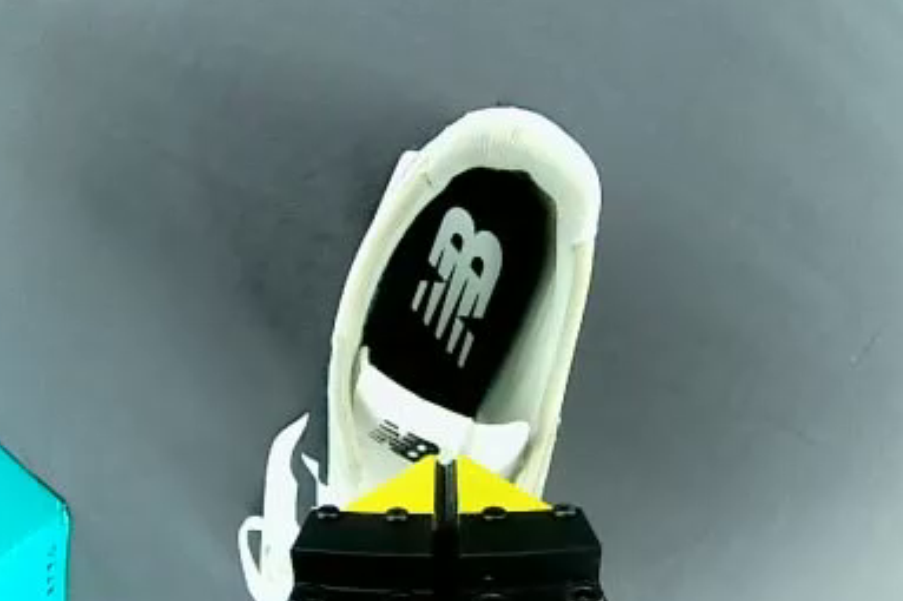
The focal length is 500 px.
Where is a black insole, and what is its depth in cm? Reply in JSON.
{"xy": [456, 293], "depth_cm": 19.5}
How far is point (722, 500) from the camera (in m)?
0.245
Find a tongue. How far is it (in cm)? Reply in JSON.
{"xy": [401, 423], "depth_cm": 12.8}
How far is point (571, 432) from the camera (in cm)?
24.0
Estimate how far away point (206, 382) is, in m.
0.231
